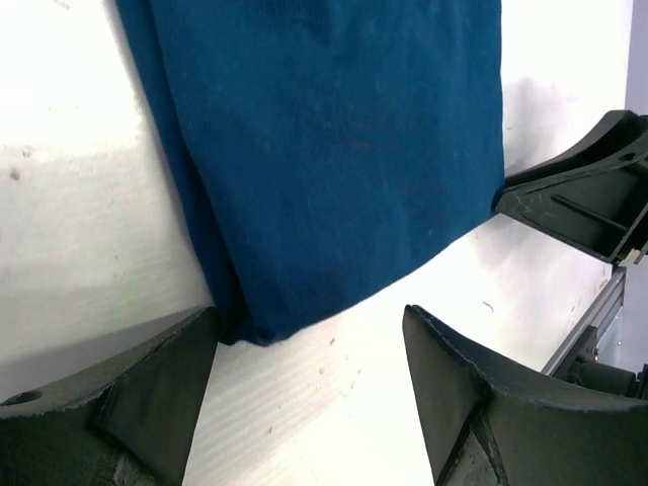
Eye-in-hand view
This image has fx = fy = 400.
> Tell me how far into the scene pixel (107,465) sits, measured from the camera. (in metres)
0.074 m
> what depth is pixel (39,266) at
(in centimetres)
11.1 cm
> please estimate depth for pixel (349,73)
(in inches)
6.8 in
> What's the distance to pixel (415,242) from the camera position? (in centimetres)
21.5 cm
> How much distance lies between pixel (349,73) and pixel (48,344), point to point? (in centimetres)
15.0 cm
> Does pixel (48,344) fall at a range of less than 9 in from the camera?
yes
